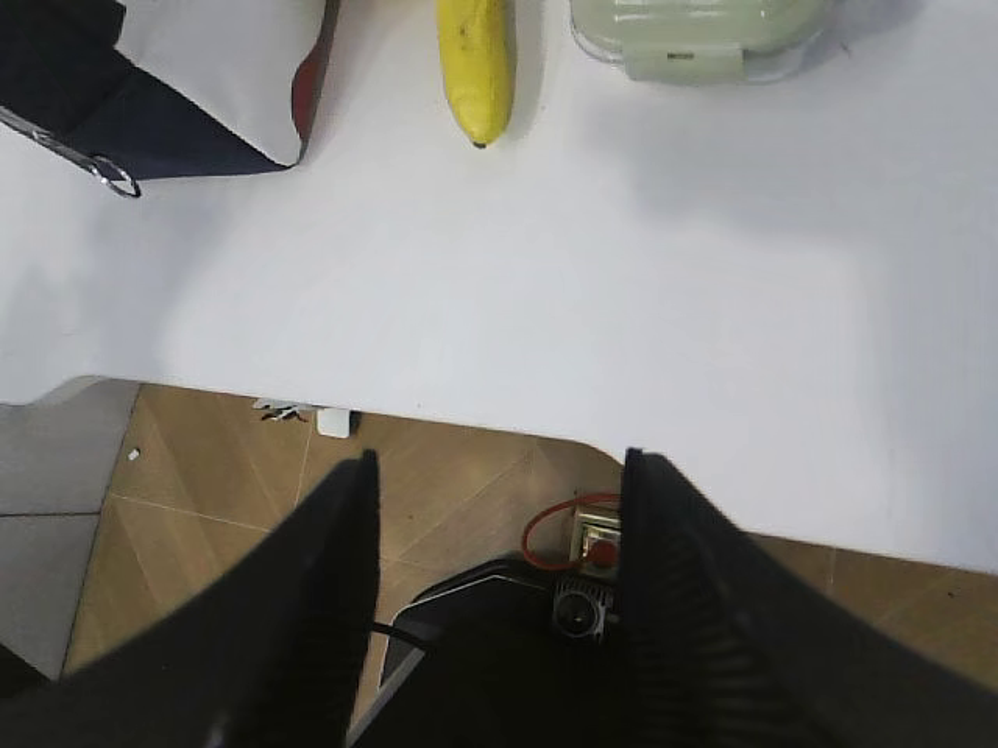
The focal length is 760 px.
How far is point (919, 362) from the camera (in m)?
0.289
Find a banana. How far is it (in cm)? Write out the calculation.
Location: (476, 66)
Edge pixels: (443, 75), (512, 69)
Size in the image = √((512 − 443)² + (75 − 69)²) = 69 px
True size ≈ 3.2 cm
Distance = focal length × true size ÷ size in the image = 760 × 3.2 ÷ 69 = 35.2 cm
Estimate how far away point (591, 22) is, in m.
0.302
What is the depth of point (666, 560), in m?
0.095
